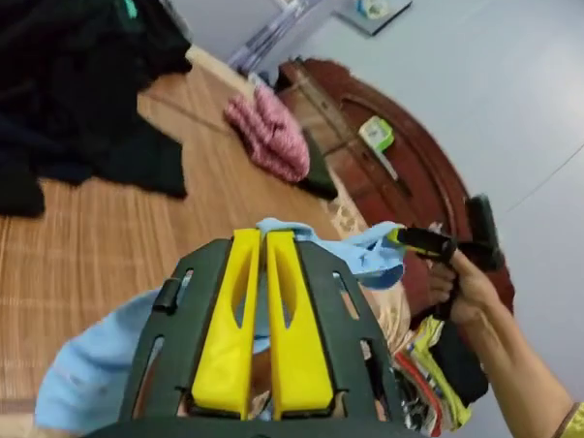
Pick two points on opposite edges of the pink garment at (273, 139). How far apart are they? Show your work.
True size ~ 33.4 cm
Edge pixels: (250, 103), (299, 180)
Size in pixels = sqrt((299 - 250)**2 + (180 - 103)**2) = 91 px
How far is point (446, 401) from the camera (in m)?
0.71
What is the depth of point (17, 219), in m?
0.25
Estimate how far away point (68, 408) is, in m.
0.19
